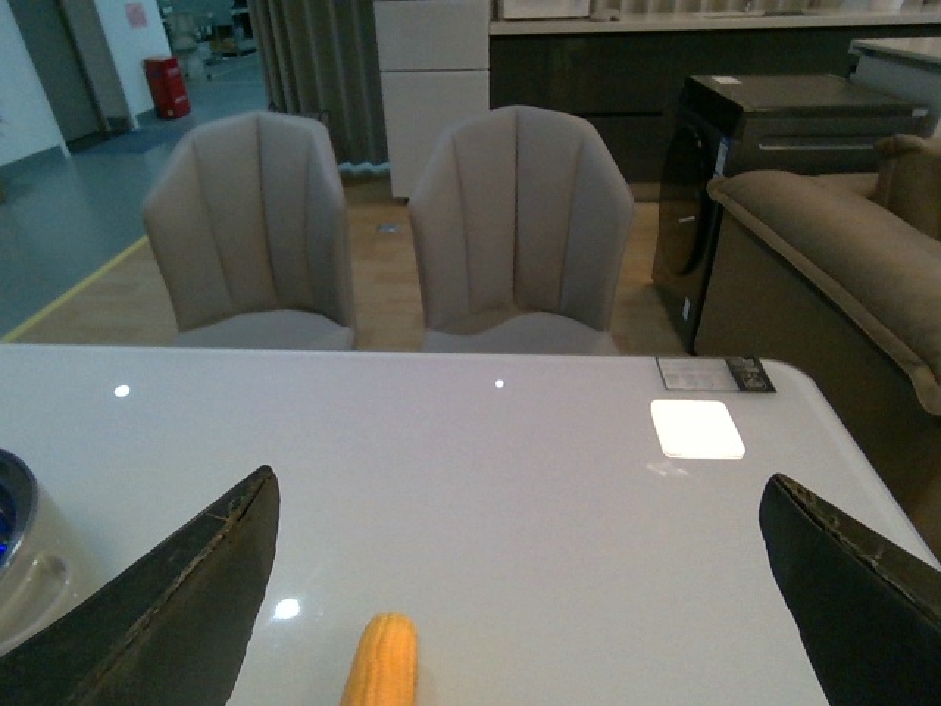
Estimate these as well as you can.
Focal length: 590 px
Question: How far past the fingertips, in the pointing direction, is the corn? Use a full sentence.
Answer: Along where the gripper points, the separation between its tips and the corn is 14.2 centimeters.

Question: You're looking through the wrist camera. How would you move to aim straight at the corn? Use a full sentence.
Answer: The end effector points straight at the corn after shifting 6.3 centimeters left and 28.1 centimeters down.

